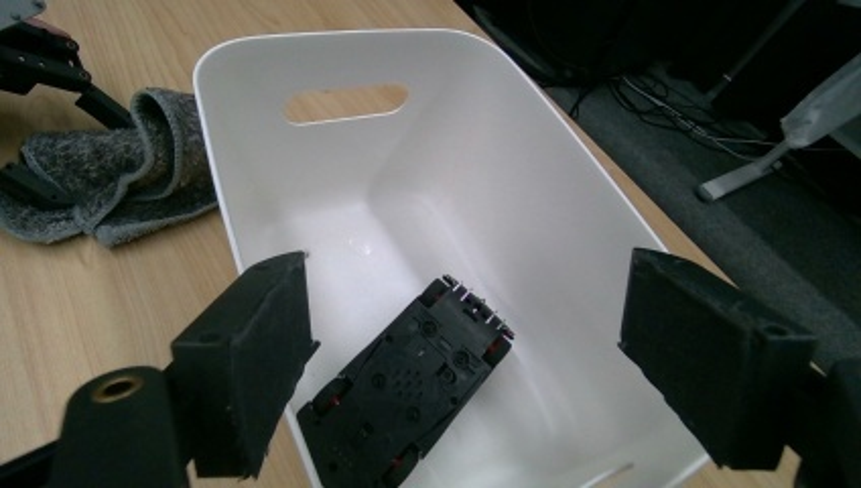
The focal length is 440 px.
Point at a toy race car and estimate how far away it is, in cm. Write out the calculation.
Position in the image: (378, 415)
Edge pixels: (362, 351), (442, 432)
Span in the image = √((442 − 362)² + (432 − 351)²) = 114 px
Physical span ≈ 6.4 cm
Depth = focal length × physical span ÷ span in the image = 440 × 6.4 ÷ 114 = 24.7 cm
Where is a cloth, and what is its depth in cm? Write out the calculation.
Position in the image: (133, 175)
Edge pixels: (86, 132), (125, 241)
Span in the image = √((125 − 86)² + (241 − 132)²) = 116 px
Physical span ≈ 7.5 cm
Depth = focal length × physical span ÷ span in the image = 440 × 7.5 ÷ 116 = 28.4 cm
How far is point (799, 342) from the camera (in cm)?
6.3
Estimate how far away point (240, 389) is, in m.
0.064
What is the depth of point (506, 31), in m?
1.840
